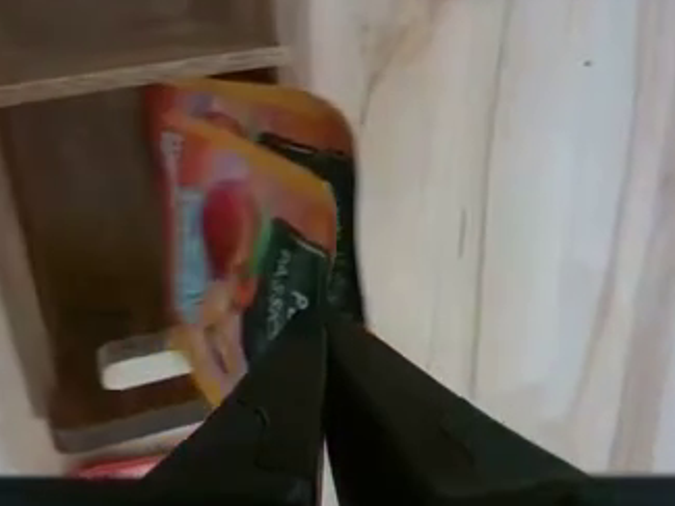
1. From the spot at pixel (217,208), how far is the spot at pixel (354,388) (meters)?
~0.070 m
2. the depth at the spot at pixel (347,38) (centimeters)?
I'd say 20.4 cm.
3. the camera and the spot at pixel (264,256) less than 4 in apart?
no
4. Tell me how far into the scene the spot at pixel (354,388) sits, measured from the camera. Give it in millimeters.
Looks like 83 mm.
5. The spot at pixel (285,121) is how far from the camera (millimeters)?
133 mm, roughly.
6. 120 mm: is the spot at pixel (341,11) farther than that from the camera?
yes
